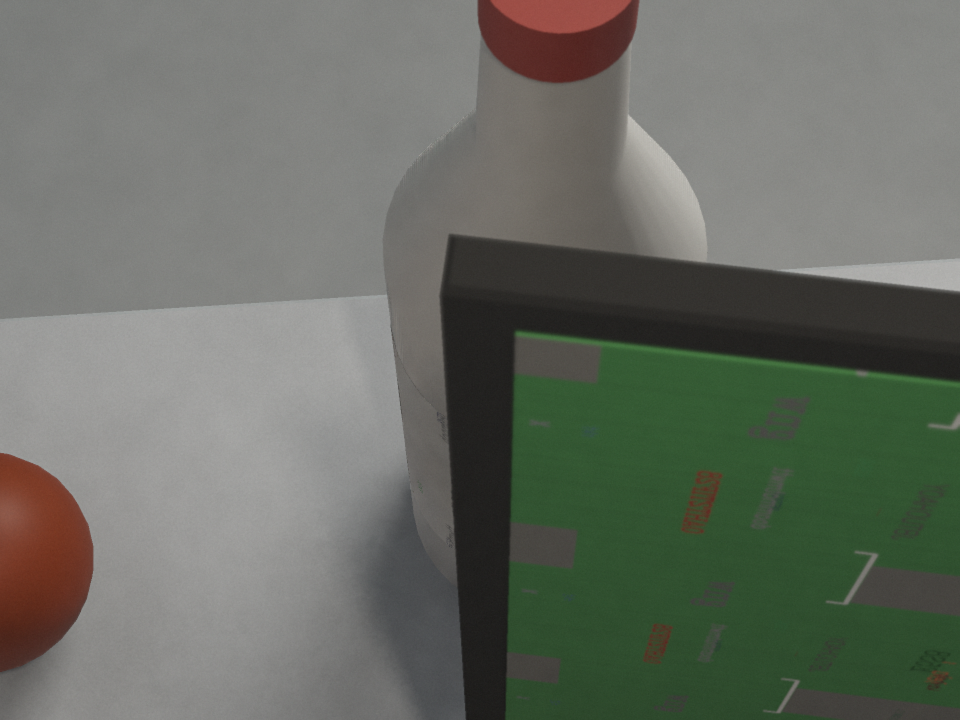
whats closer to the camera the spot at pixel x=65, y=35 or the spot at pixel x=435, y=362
the spot at pixel x=435, y=362
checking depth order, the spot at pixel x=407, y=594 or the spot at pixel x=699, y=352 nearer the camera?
The spot at pixel x=699, y=352 is in front.
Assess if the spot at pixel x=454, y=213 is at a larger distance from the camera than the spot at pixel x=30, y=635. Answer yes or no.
no
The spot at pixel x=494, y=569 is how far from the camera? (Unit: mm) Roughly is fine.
The camera is 325 millimeters from the spot at pixel x=494, y=569.
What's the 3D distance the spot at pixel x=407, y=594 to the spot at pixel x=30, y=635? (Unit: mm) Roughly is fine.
roughly 118 millimeters
